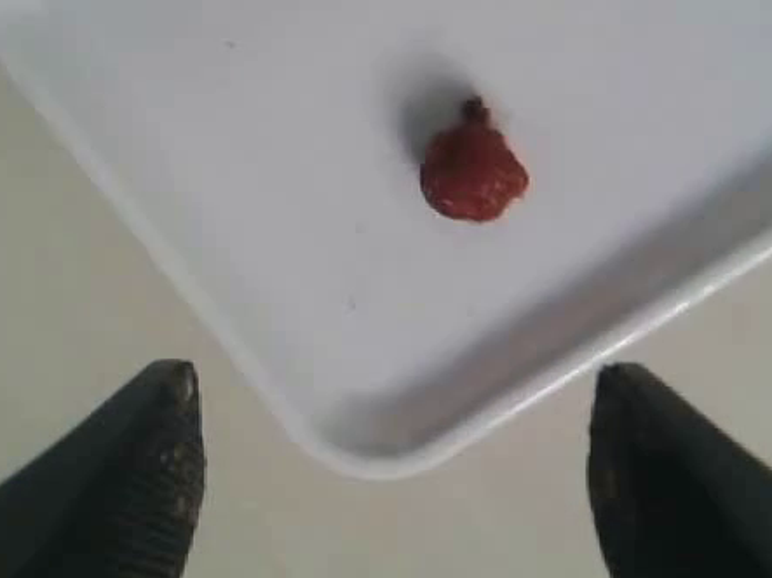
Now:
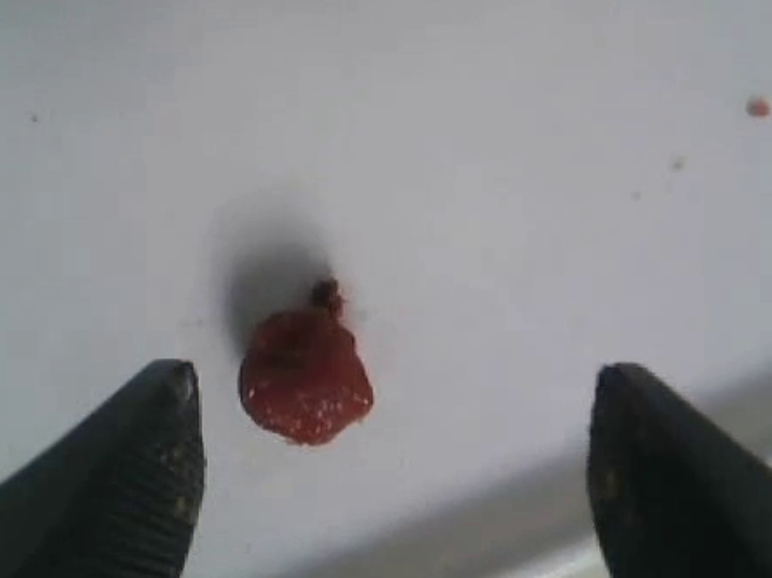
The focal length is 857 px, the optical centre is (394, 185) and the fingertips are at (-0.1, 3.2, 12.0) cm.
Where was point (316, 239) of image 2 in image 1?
[461, 68]
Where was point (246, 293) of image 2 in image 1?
[412, 119]
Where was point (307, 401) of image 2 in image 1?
[475, 188]
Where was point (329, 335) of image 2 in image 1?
[482, 138]
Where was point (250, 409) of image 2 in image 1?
[432, 203]
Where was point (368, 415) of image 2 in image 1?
[526, 190]
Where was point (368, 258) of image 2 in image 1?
[504, 73]
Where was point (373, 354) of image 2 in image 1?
[521, 143]
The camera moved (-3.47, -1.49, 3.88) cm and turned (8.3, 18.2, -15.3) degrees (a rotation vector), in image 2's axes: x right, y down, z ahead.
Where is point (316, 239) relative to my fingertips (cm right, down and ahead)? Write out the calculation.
Same point in image 1: (461, 68)
Lens distortion: small
With the camera's turn undone = (461, 68) rotated by (-8.3, -18.2, 15.3) degrees = (201, 176)
Shift in x = 201 - 316 = -115 px
Pixels from centre = 201 - 394 = -193 px
Depth = (focal length · move right - pixels from centre · move ahead) / shift = (857 · (-3.47) - (-193) · 3.88) / (-115) = (-2973.79 - (-748.84)) / (-115) = -2224.95 / (-115) = 19.3 cm
Right of the camera = (x - centre x) · depth / focal length = (316 - 394) · 19.3 / 857 = -1.8 cm
Down from the camera = (y - centre y) · depth / focal length = (239 - 185) · 19.3 / 857 = 1.2 cm
From the fingertips = (right, down, depth) - fingertips = (-1.8, 1.2, 19.3) - (-0.1, 3.2, 12.0) = (-1.7, -2.0, 7.3) cm
Is that point where the fingertips would close? no
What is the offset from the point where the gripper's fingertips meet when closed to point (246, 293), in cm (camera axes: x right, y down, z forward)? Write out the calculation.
Same point in image 1: (412, 119)
Lens distortion: small
With the camera's turn undone = (412, 119) rotated by (-8.3, -18.2, 15.3) degrees = (136, 213)
Shift in x = 136 - 246 = -110 px
Pixels from centre = 136 - 394 = -258 px
Depth = (focal length · move right - pixels from centre · move ahead) / shift = (857 · (-3.47) - (-258) · 3.88) / (-110) = (-2973.79 - (-1001.04)) / (-110) = -1972.75 / (-110) = 17.9 cm
Right of the camera = (x - centre x) · depth / focal length = (246 - 394) · 17.9 / 857 = -3.1 cm
Down from the camera = (y - centre y) · depth / focal length = (293 - 185) · 17.9 / 857 = 2.3 cm
From the fingertips = (right, down, depth) - fingertips = (-3.1, 2.3, 17.9) - (-0.1, 3.2, 12.0) = (-3.0, -0.9, 5.9) cm
Is that point where the fingertips would close? no
